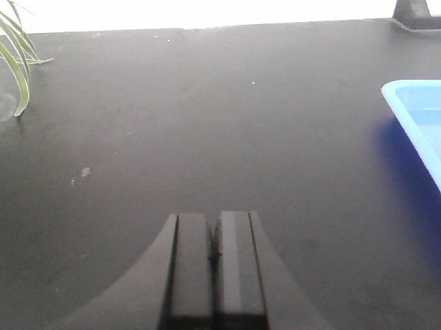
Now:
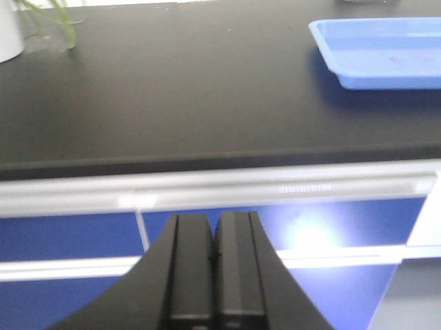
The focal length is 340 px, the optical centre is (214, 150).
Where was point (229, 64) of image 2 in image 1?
[258, 162]
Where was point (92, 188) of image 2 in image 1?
out of view
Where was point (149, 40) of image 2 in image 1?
[138, 100]
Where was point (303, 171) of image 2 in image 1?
out of view
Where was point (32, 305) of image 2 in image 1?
out of view
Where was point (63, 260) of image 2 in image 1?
out of view
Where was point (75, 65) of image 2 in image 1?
[17, 151]
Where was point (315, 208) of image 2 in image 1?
out of view
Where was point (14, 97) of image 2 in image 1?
out of view
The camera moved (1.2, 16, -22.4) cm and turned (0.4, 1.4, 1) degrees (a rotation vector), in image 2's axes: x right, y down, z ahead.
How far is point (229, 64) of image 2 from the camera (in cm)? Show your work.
In image 1: (258, 162)
Lens distortion: small
Without the rotation = (258, 162) rotated by (-0.4, -1.4, -1) degrees = (250, 164)
Parallax in y = 164 - 64 = 100 px
Pixels from centre = 164 - 150 = 14 px
Depth = (focal length * move down - pixels from centre * move ahead) / parallax = (340 * 16 - 14 * (-22.4)) / 100 = (5440 - (-313.6)) / 100 = 5753.6 / 100 = 57.5 cm
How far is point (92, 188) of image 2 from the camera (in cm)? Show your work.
In image 1: out of view, so can't triangulate
Depth: about 40.3 cm
